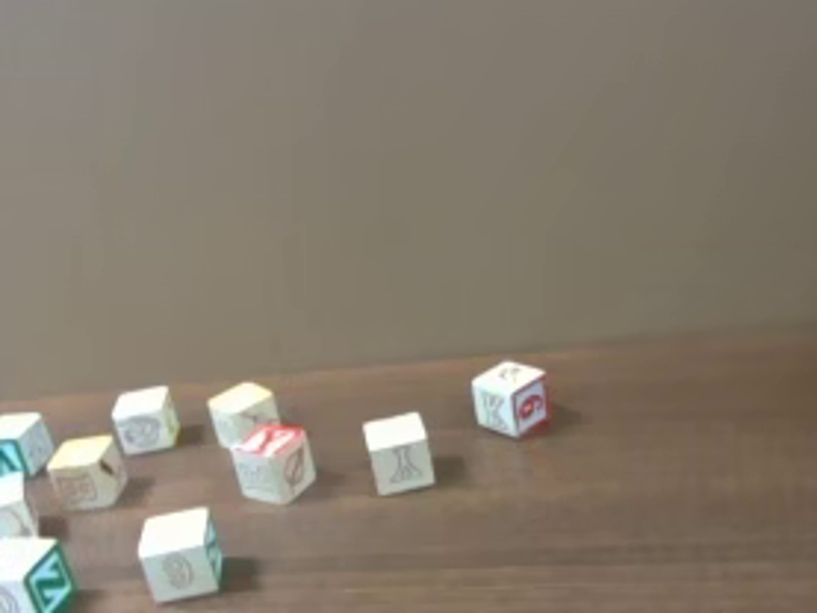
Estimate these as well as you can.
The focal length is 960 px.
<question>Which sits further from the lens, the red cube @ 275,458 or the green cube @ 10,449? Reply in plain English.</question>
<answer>The farther one is the green cube.</answer>
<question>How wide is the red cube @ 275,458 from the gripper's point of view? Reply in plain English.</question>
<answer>41 millimetres, roughly.</answer>
